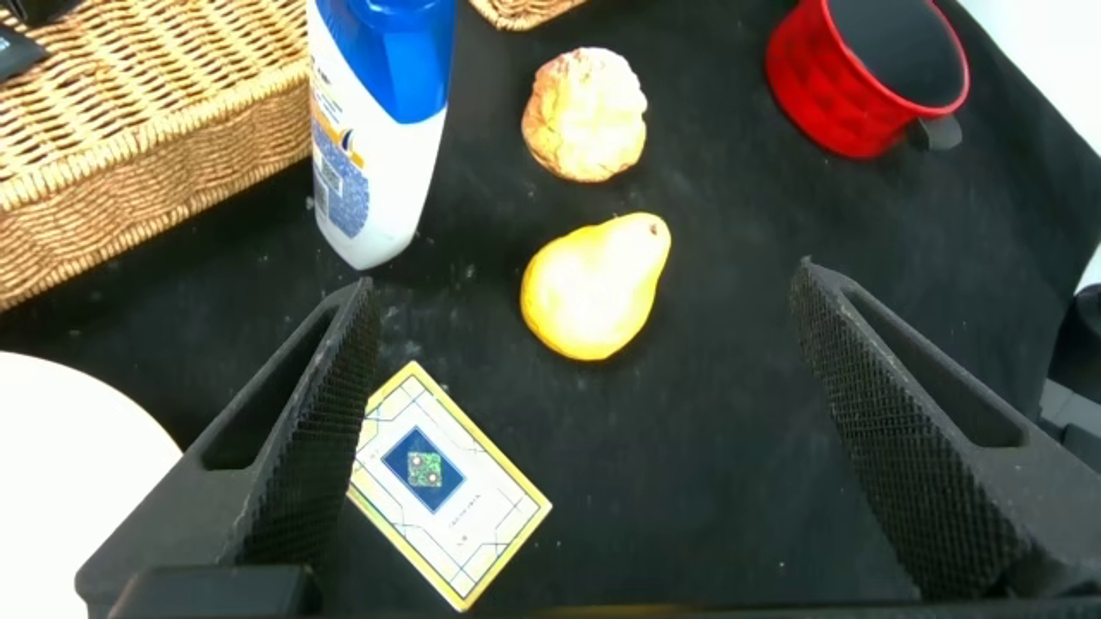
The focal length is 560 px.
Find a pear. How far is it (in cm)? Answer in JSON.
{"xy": [594, 272], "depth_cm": 26.8}
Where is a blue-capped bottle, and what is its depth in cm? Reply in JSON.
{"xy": [381, 40], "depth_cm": 15.2}
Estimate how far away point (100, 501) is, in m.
0.206
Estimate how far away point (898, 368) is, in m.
0.087
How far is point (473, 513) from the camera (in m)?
0.252
